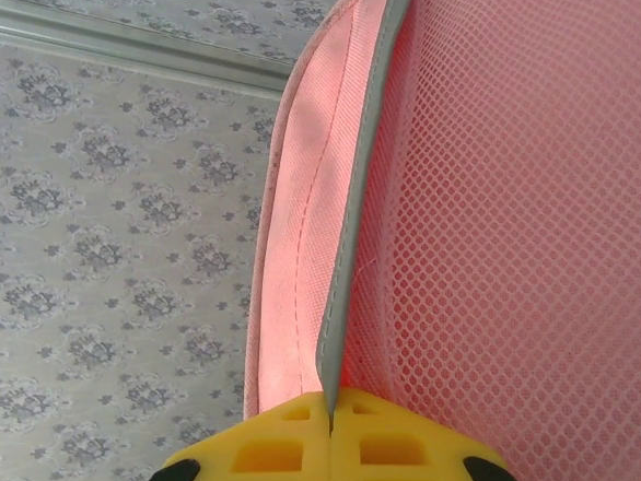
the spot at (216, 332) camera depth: 55.0 centimetres
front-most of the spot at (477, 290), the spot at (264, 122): the spot at (477, 290)
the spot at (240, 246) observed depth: 55.9 centimetres
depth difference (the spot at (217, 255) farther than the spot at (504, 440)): 45.9 centimetres
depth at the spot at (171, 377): 53.1 centimetres
